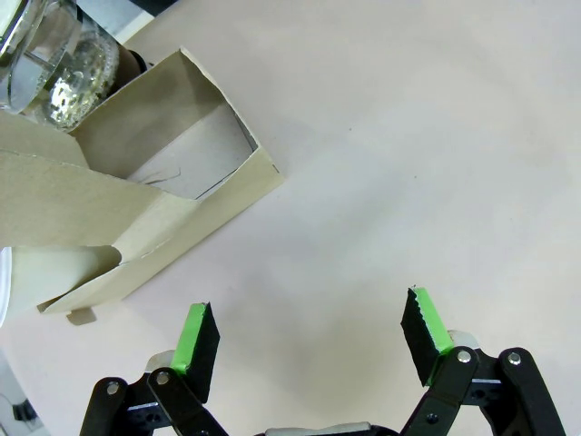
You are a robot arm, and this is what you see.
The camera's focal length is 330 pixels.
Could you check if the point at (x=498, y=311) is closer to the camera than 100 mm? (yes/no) no
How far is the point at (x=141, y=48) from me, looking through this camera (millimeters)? about 270 mm
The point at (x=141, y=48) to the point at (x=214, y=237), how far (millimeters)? about 204 mm
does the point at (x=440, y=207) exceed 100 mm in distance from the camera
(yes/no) yes
